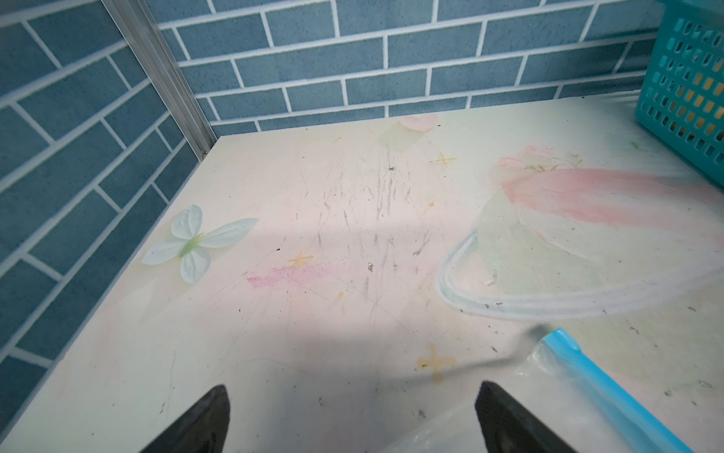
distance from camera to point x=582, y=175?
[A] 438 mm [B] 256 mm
B
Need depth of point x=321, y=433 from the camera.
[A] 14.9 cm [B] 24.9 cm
A
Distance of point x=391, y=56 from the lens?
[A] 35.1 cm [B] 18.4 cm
A
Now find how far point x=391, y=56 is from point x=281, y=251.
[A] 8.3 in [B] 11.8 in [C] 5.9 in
B
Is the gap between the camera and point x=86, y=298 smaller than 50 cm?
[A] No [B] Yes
B
